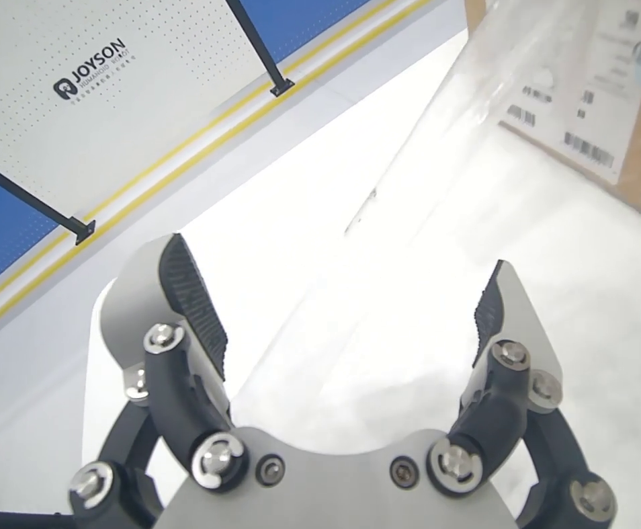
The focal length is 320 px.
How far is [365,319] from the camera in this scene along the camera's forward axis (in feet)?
0.660

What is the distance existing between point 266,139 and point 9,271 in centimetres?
159.8

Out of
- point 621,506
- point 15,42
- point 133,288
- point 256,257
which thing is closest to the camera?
point 133,288

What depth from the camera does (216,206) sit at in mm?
339

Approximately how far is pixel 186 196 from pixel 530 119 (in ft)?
5.406

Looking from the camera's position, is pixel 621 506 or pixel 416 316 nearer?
pixel 621 506

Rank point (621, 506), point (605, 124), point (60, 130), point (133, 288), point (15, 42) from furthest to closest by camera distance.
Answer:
1. point (60, 130)
2. point (15, 42)
3. point (605, 124)
4. point (621, 506)
5. point (133, 288)

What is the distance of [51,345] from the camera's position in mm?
1401

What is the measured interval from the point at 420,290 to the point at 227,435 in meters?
0.153

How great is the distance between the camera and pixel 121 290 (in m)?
0.086

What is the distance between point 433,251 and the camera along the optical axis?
0.203m

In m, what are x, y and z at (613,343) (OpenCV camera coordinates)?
(0.133, 0.037, 0.136)

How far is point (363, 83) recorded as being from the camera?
4.965ft

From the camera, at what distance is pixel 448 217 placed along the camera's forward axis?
20.9 centimetres

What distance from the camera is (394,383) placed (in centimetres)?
17.5

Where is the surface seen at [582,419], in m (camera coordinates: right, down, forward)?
(0.112, 0.067, 0.130)

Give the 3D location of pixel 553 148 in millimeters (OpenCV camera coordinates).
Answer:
(146, -73, 187)

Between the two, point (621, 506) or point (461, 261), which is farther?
point (461, 261)

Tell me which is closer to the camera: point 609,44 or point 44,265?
point 609,44

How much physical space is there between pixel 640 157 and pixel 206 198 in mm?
1567

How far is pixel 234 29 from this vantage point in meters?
1.589

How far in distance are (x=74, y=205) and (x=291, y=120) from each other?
127.3 centimetres

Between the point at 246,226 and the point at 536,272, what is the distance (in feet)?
0.763
